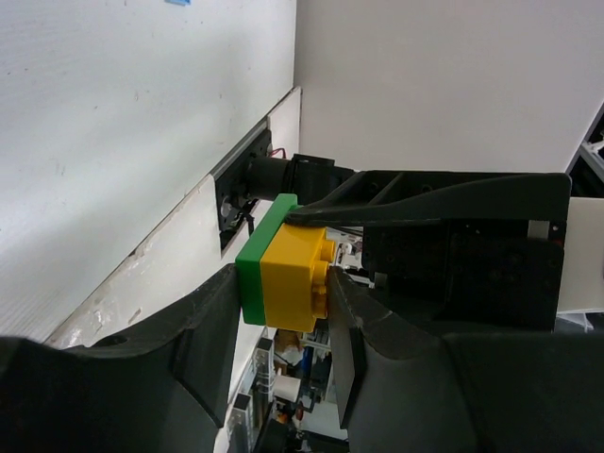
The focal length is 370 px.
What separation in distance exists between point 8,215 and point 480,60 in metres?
0.70

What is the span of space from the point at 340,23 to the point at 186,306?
0.69 m

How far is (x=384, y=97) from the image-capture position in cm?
70.6

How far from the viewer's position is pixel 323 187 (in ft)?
1.55

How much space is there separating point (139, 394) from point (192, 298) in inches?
1.97

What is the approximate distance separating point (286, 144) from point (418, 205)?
57.0 centimetres

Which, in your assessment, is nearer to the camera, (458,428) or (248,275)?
(458,428)

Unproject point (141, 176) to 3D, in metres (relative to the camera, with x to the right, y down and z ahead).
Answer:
(-0.133, -0.045, 0.299)

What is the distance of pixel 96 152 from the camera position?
9.72 inches

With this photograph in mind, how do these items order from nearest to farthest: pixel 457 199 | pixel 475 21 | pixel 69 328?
pixel 457 199 → pixel 69 328 → pixel 475 21

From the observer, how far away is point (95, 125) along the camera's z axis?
241mm

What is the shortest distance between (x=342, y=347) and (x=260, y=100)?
1.653 ft

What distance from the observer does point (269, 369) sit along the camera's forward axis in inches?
34.36

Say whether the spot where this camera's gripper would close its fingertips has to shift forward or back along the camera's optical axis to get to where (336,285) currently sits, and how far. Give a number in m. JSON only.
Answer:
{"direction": "back", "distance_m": 0.032}

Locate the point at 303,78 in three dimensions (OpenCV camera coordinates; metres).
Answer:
(-0.001, -0.301, 0.723)

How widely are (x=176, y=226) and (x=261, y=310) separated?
10.14 inches

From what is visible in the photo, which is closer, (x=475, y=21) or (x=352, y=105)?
(x=475, y=21)

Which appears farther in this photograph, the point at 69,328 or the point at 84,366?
the point at 69,328

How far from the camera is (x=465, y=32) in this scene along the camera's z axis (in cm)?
61.7

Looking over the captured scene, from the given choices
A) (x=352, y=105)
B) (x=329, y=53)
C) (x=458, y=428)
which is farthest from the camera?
(x=352, y=105)

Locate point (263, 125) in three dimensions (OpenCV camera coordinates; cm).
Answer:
(-6.3, -16.6, 57.5)

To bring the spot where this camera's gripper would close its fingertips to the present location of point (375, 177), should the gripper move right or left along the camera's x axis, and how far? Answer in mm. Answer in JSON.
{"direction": "right", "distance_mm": 47}

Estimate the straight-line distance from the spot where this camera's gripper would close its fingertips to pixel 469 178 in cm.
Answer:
10.6

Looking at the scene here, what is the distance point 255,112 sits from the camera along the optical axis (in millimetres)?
529

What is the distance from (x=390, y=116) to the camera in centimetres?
72.2

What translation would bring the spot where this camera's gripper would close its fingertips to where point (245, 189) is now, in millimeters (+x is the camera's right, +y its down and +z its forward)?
(-76, -76, 368)

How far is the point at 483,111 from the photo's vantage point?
0.68 m
